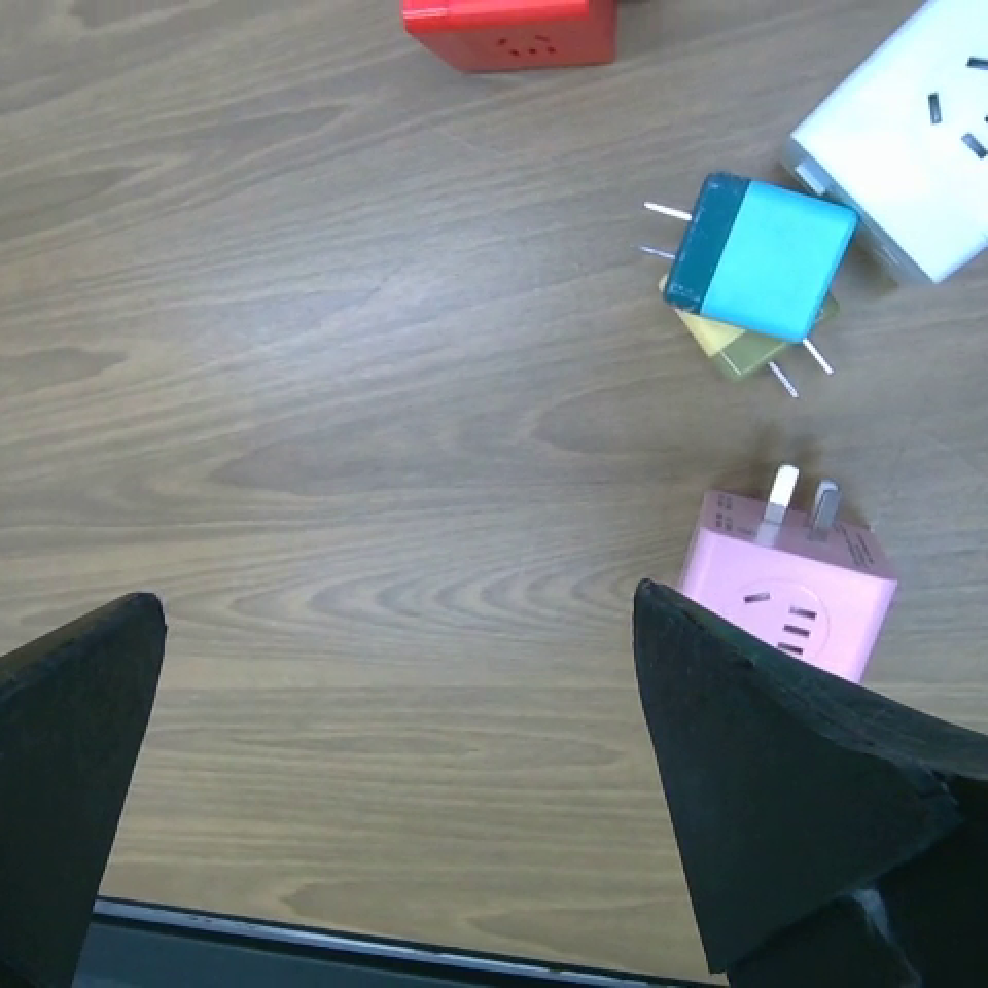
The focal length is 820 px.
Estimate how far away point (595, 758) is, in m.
0.353
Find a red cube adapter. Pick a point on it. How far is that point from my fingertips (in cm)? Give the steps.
Where the fingertips would meet: at (395, 605), depth ≈ 14.9 cm
Red cube adapter: at (476, 36), depth ≈ 25.6 cm
Ahead = object depth - fingertip depth = 25.6 - 14.9 = 10.7 cm
Right of the fingertips ≈ 2.2 cm
Down from the fingertips ≈ -16.7 cm
Distance = √(ahead² + right² + down²) = √(10.7² + 2.2² + (-16.7)²) = 20.0 cm
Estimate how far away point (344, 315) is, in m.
0.345
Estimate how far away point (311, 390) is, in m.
0.359
